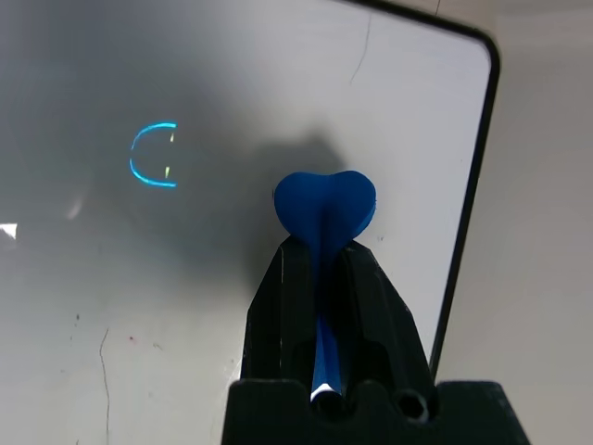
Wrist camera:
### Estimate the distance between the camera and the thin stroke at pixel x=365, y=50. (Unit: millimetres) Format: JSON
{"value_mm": 136}

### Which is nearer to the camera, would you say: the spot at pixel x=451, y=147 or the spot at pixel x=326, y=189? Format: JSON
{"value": "spot at pixel x=326, y=189"}

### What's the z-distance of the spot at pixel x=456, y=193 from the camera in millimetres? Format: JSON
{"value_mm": 154}

